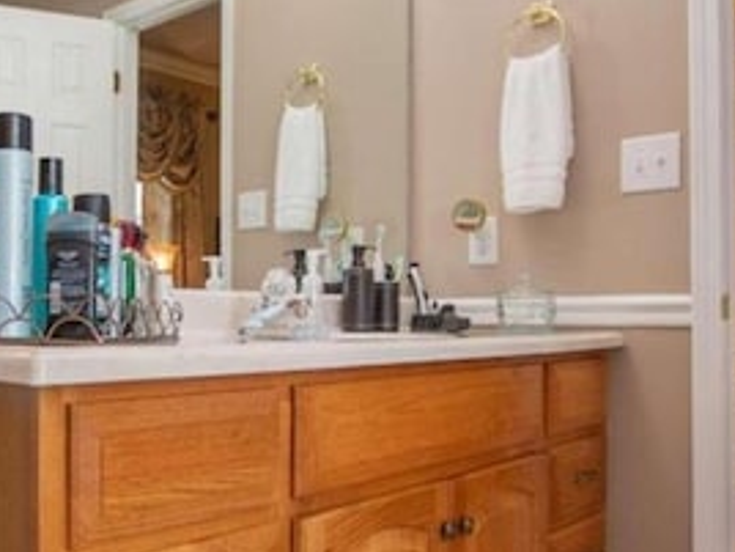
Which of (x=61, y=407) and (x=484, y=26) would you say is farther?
(x=484, y=26)

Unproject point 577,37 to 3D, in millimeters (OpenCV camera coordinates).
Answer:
(474, -562, 2097)

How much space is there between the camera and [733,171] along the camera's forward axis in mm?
1933

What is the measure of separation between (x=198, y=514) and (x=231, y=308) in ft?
2.92

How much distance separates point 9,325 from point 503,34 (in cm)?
157

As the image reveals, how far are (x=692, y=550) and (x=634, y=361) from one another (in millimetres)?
422

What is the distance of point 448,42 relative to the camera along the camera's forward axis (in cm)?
229

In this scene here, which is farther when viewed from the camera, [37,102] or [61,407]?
[37,102]

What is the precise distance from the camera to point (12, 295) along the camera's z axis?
106 centimetres

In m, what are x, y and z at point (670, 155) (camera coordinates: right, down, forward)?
(0.64, -0.26, 1.95)

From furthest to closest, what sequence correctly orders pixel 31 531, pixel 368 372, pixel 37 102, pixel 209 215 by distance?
pixel 209 215
pixel 37 102
pixel 368 372
pixel 31 531

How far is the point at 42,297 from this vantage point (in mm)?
1058

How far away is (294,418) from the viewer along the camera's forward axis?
3.53 ft

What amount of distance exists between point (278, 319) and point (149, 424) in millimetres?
837

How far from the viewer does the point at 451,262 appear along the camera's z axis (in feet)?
7.44

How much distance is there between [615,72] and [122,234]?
1.31 m

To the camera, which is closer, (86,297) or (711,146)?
(86,297)

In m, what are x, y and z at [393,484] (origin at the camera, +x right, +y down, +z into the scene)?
(0.03, 0.32, 1.26)

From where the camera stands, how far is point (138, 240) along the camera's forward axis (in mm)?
1309

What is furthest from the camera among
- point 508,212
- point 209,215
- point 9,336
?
point 508,212

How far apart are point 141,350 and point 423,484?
0.63m

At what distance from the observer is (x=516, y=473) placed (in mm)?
1594

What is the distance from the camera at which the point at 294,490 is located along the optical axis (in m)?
1.07
